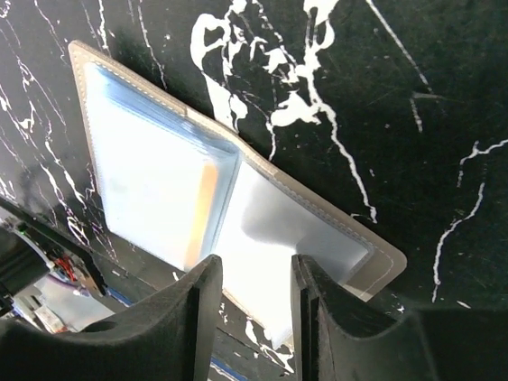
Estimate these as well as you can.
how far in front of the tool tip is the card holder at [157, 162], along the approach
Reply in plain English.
The forward distance from the fingertips along the approach axis to the card holder at [157, 162] is 4.8 centimetres.
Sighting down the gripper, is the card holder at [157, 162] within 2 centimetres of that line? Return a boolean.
False
